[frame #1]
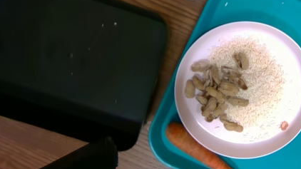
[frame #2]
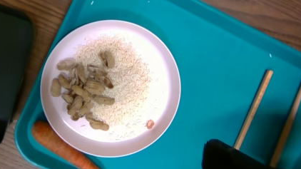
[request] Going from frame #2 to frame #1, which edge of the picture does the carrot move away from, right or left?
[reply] left
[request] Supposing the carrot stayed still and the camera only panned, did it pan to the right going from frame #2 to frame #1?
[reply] no
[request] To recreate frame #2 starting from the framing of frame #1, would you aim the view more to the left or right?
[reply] right
